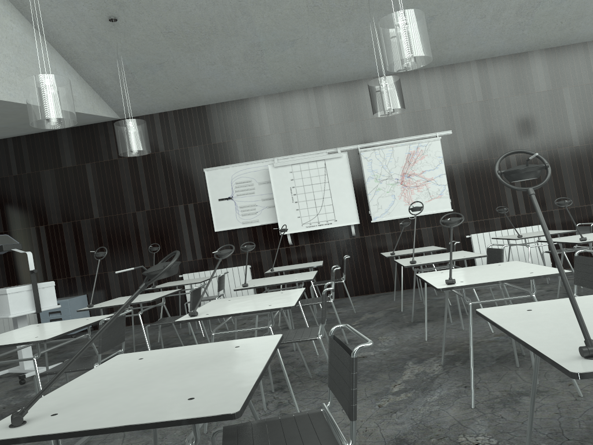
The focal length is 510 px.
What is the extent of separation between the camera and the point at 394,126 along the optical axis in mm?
7765

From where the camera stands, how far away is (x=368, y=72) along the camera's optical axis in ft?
25.3

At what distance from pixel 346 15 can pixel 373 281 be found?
376 cm

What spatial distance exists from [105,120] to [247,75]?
2438mm

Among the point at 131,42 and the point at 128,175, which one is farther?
the point at 128,175

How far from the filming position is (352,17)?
6.56 m

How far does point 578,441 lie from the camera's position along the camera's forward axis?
2211 millimetres

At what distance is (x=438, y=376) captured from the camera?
132 inches

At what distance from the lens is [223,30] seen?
6513 mm

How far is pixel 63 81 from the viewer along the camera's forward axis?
167 inches

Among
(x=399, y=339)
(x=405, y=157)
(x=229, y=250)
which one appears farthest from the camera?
(x=405, y=157)

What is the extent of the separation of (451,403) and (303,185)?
5071 millimetres

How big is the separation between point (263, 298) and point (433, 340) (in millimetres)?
1727

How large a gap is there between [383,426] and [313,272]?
2.49 m

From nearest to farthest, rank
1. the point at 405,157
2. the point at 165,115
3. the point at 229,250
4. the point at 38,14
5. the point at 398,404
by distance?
the point at 398,404
the point at 229,250
the point at 38,14
the point at 405,157
the point at 165,115

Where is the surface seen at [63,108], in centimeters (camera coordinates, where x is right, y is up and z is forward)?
(-190, 93, 419)

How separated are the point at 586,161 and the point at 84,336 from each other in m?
7.11

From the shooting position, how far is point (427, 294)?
22.9ft

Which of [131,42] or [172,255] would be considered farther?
[131,42]

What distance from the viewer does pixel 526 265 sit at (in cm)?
319

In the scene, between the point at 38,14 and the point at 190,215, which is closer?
the point at 38,14

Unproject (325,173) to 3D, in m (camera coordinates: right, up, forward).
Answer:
(0.42, 0.72, 7.60)

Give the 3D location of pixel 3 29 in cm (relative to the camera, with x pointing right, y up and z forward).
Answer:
(-311, 204, 544)
